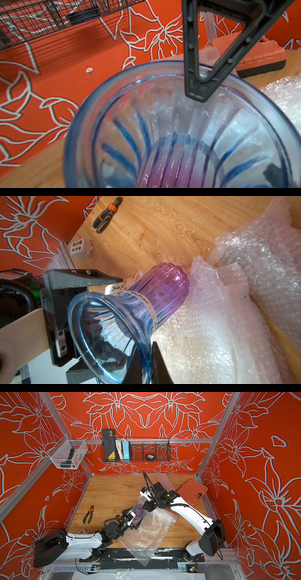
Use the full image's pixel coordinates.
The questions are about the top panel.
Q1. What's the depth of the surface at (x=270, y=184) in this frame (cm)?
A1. 7.7 cm

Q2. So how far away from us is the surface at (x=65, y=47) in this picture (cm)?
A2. 56.3 cm

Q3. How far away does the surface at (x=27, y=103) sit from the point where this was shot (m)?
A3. 0.558 m

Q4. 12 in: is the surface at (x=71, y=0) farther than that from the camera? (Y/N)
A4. Y

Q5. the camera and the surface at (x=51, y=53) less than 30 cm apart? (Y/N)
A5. N

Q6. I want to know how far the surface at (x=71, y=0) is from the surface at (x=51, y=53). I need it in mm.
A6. 155 mm

